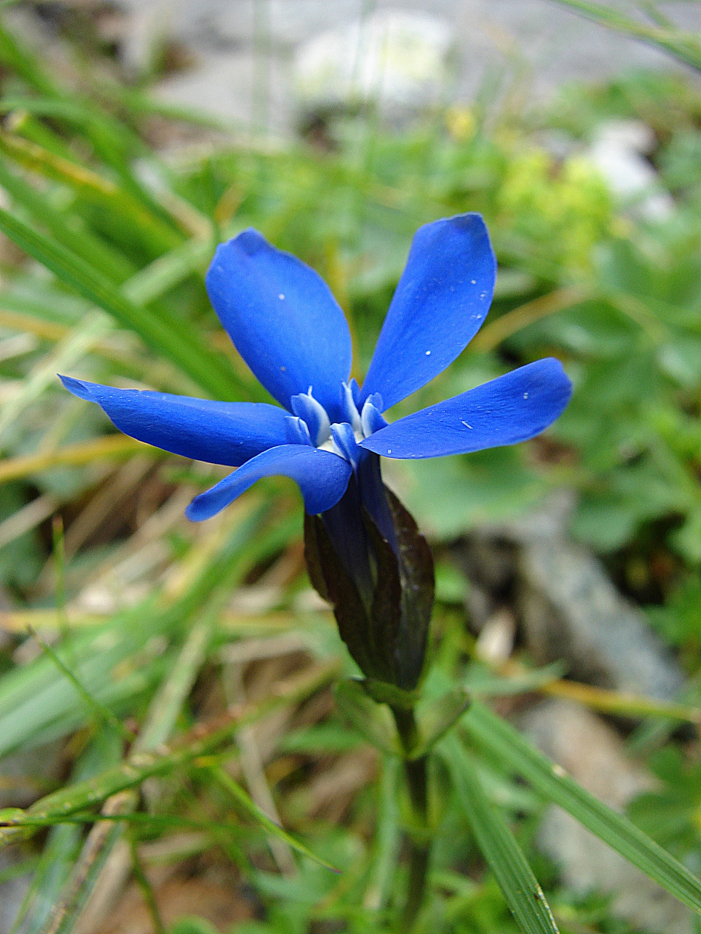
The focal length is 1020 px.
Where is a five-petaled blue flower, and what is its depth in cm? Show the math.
Location: (322, 382)
Edges: (68, 390), (554, 359)
Span in pixels = sqrt((554 - 68)**2 + (390 - 359)**2) = 487 px
Physical span ~ 2.3 cm
Distance from the camera = focal length * physical span / span in pixels = 1020 * 2.3 / 487 = 4.8 cm
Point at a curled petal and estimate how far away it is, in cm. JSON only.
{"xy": [189, 421], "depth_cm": 4.4}
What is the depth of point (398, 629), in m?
0.05
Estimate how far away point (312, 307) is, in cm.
5.1
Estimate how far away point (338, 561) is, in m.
0.05
